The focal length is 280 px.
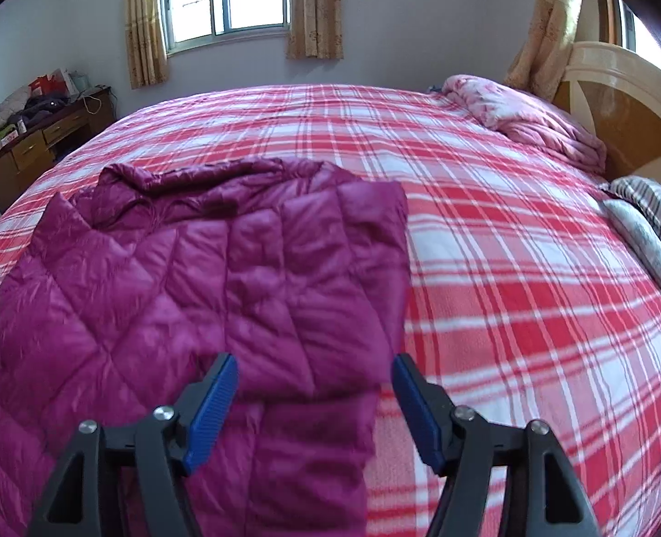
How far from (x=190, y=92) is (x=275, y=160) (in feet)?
6.828

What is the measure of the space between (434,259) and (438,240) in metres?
0.030

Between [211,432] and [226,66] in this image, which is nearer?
[211,432]

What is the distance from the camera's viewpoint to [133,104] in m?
1.599

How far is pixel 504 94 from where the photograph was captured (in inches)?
24.75

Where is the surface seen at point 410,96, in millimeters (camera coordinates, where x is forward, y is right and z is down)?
(886, 310, -648)

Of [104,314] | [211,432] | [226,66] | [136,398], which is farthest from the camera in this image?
[226,66]

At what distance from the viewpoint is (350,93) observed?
0.825 m

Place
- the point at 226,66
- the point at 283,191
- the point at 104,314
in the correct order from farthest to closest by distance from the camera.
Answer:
the point at 226,66 → the point at 283,191 → the point at 104,314

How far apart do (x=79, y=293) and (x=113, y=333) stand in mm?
53

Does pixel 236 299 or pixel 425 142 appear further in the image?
pixel 425 142

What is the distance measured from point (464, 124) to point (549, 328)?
0.654 meters

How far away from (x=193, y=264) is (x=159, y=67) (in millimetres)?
2241

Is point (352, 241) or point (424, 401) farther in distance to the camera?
point (352, 241)

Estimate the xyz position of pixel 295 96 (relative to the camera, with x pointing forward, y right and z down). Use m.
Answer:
(0.789, -0.105, -0.564)

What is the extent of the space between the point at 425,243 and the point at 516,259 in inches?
4.02

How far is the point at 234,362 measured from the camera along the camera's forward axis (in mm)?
105

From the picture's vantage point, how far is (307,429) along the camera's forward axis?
0.121m

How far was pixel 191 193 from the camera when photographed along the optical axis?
0.870ft

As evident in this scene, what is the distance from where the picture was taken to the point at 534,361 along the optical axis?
15.9 centimetres

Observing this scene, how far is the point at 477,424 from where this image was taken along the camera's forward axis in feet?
0.215

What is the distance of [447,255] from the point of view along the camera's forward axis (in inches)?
9.33

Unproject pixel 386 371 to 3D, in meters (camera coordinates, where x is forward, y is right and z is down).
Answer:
(0.141, 0.031, 0.055)
